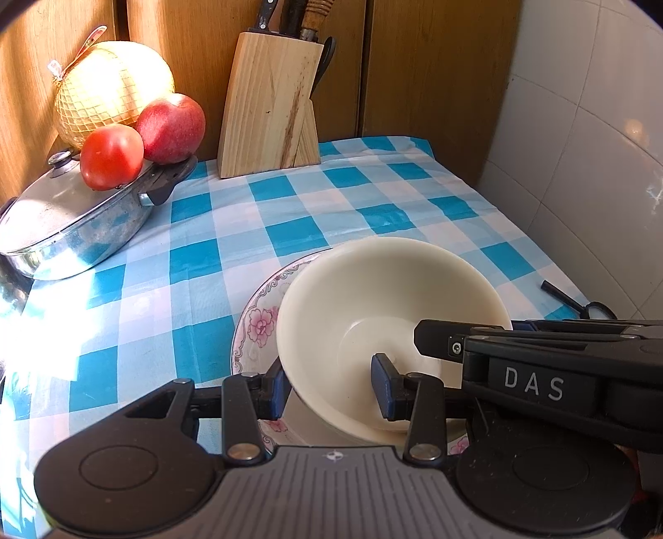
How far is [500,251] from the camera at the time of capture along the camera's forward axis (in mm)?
339

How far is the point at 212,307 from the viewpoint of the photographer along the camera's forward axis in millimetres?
259

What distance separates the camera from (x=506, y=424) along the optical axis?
6.5cm

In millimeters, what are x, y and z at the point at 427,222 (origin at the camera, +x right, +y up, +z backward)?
(116, 81, -366)

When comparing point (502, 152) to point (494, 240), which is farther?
point (502, 152)

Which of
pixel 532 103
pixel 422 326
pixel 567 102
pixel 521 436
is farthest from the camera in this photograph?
pixel 532 103

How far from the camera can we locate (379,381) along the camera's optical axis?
122 millimetres

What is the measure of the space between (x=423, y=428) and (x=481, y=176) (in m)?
0.828

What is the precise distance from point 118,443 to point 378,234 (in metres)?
0.322

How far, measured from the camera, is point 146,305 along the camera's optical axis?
0.831 ft

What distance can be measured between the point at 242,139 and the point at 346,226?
8.07 inches

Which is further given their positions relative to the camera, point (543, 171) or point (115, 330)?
point (543, 171)

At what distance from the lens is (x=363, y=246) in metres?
0.172

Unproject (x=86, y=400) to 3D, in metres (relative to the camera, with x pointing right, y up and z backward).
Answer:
(-0.204, -0.093, -0.181)

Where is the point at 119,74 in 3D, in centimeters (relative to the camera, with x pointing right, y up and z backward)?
(-22.8, 22.6, -20.8)

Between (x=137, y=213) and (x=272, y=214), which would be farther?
(x=272, y=214)

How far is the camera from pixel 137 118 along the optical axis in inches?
10.40

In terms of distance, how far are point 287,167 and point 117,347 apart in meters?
0.350

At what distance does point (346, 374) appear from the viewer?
15.8 centimetres

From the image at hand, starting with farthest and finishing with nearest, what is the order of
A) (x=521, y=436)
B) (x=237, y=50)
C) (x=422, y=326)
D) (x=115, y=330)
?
(x=237, y=50) > (x=115, y=330) > (x=422, y=326) > (x=521, y=436)

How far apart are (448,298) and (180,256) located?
267 mm

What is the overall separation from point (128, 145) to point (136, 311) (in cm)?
15.9

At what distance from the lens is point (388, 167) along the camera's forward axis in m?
0.468
